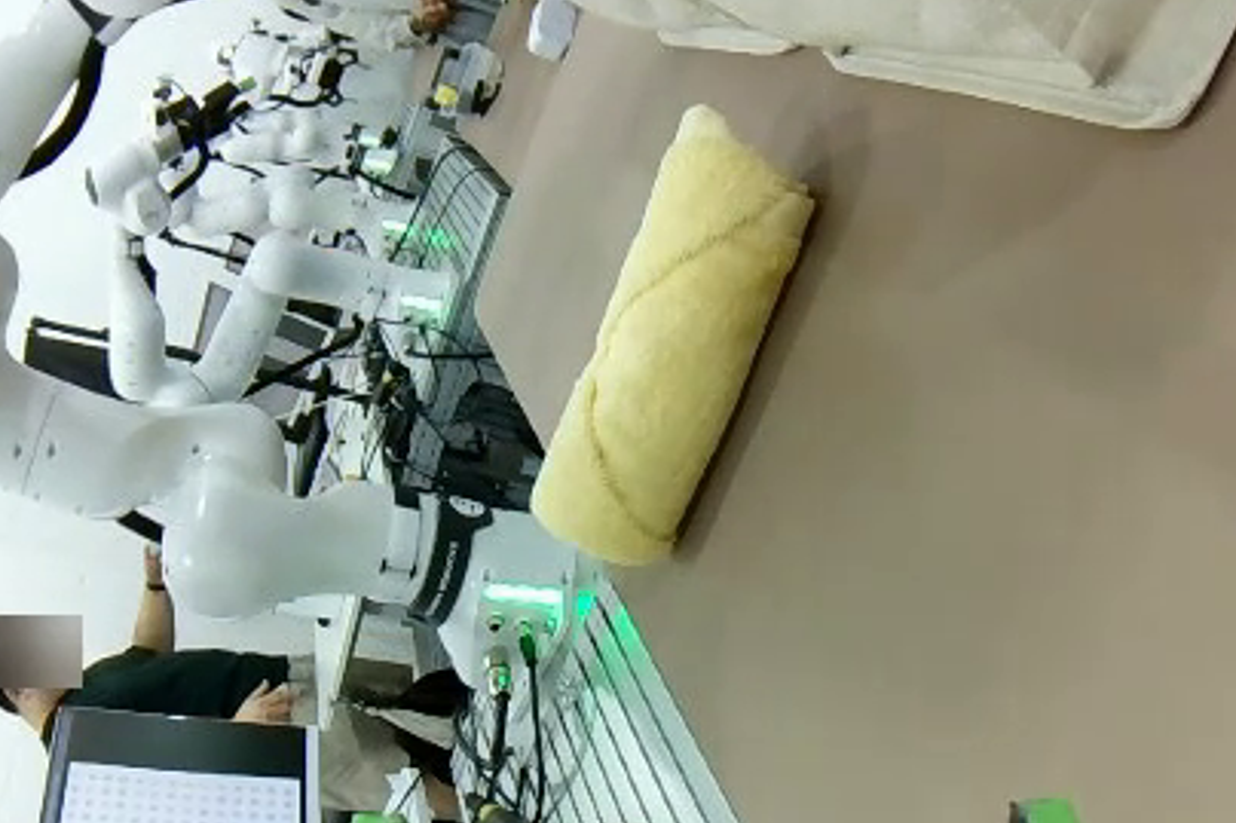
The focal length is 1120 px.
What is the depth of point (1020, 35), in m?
0.308
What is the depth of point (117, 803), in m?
1.204
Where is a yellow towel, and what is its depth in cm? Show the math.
Position in the image: (668, 328)
Edges: (593, 554), (754, 148)
Apparent size = sqrt((754 - 593)**2 + (554 - 148)**2) = 437 px
Actual size ~ 21.8 cm
Distance from the camera = focal length * actual size / apparent size = 1120 * 21.8 / 437 = 55.9 cm
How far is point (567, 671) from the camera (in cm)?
106.0
